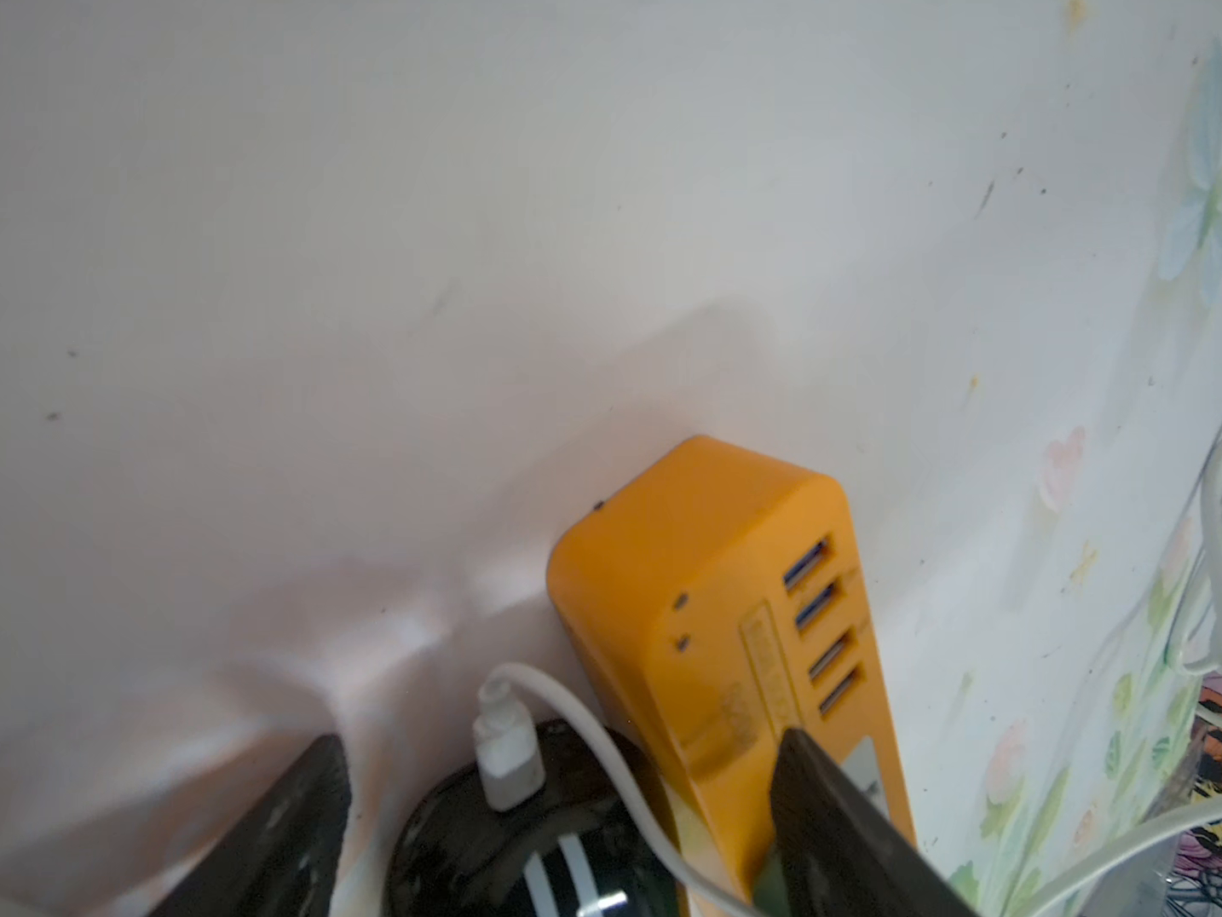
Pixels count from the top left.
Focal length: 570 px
The estimated depth of the orange strip from the camera is 0.094 m.
The estimated depth of the white plug from the camera is 0.098 m.
A grasp on the white plug requires a jaw opening of about 0.011 m.
A straight line from the white plug near [509, 750] to the orange strip near [705, 585] would be 0.043 m long.
